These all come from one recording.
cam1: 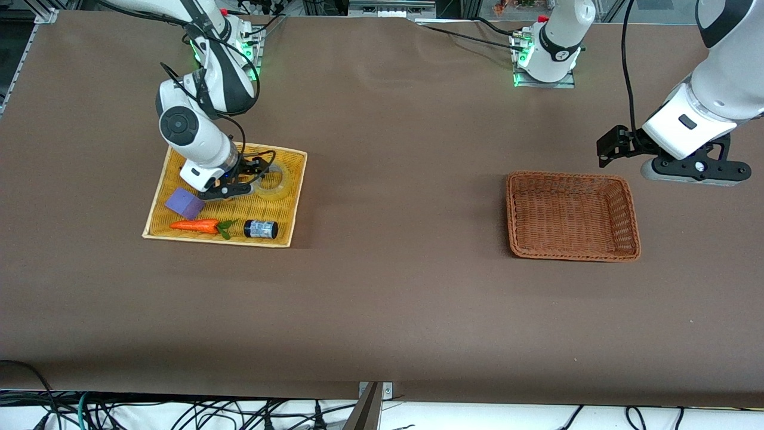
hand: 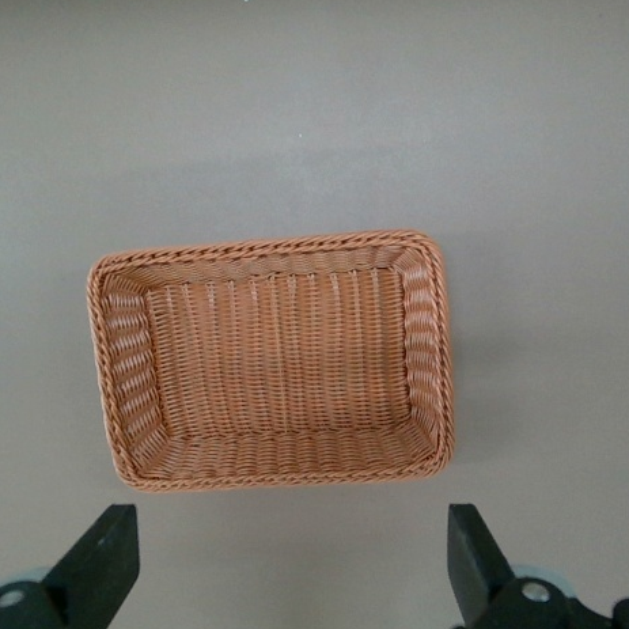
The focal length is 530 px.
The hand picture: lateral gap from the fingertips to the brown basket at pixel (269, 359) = left 2.1 inches
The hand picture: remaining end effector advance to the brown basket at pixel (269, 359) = 15.8 inches
